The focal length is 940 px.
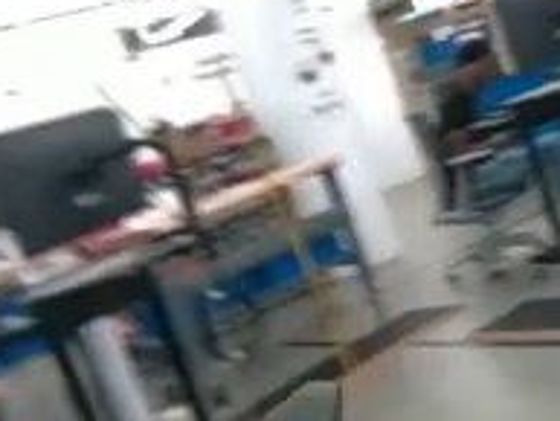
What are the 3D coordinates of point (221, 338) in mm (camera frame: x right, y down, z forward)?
(-220, 515, 3824)

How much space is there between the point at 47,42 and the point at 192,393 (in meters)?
2.39

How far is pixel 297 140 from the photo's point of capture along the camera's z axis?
5.73m

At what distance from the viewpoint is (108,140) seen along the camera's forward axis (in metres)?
3.59

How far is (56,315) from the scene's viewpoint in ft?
11.46

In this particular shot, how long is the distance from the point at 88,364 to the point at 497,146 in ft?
8.07

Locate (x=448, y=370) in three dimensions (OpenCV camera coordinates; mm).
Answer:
(739, 697, 4022)

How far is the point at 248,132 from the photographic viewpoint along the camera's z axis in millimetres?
5598

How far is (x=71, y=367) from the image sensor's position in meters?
3.50

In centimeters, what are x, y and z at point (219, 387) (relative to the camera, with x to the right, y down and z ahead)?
(-24.7, 75.6, 404.5)

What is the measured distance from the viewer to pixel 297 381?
437.6cm

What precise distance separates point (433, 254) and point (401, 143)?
70.9 cm

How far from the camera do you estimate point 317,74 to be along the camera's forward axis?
573.4 cm

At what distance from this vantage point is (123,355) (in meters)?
3.93

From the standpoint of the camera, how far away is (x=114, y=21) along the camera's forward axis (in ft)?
17.83
